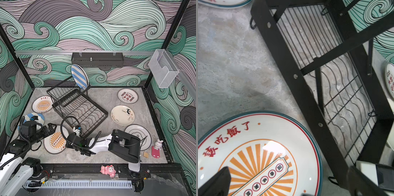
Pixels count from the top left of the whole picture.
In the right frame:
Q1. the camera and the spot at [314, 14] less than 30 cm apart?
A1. No

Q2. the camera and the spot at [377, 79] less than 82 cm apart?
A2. Yes

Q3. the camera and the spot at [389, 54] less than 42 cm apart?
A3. No

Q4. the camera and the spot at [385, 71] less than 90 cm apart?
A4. Yes

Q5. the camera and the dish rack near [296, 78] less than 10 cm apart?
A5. No

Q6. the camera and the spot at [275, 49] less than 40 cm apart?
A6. Yes

